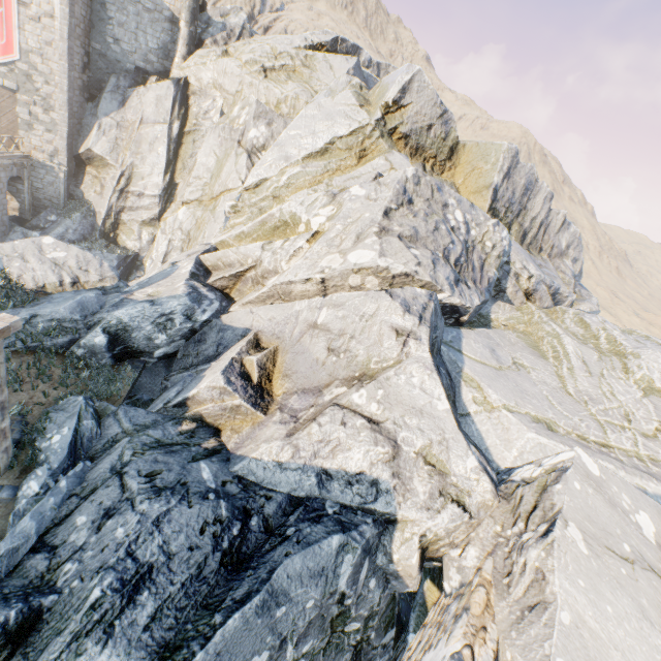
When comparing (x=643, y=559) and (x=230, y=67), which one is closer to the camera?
(x=643, y=559)

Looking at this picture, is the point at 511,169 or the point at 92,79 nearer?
the point at 511,169

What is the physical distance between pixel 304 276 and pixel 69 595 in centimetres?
727

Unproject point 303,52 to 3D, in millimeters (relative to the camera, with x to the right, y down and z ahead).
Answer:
(-2009, -20436, 24266)

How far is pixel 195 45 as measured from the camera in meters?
25.5

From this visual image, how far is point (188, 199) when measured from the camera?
2084cm

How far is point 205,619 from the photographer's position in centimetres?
366

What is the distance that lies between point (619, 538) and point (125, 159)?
104 ft

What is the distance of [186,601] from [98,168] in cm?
3123

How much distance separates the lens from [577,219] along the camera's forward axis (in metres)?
55.7

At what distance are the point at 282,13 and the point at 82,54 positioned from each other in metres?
46.2

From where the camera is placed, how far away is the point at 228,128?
67.9 ft

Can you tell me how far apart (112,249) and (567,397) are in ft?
90.2

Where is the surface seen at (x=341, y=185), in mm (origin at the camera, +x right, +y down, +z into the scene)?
(526, -7032, 16016)

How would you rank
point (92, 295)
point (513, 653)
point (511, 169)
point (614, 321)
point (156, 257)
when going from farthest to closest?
point (614, 321) → point (156, 257) → point (511, 169) → point (92, 295) → point (513, 653)

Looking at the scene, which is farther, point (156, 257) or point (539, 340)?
point (156, 257)

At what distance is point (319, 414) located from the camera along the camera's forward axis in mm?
5934

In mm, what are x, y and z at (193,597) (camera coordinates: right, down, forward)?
(-1605, 3132, 3877)

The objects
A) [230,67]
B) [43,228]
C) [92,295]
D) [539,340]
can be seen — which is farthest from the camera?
[43,228]

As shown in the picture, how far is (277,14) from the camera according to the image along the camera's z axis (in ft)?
174

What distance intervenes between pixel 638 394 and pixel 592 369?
125cm

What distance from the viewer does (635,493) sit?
4.63 metres

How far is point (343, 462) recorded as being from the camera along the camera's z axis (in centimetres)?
541
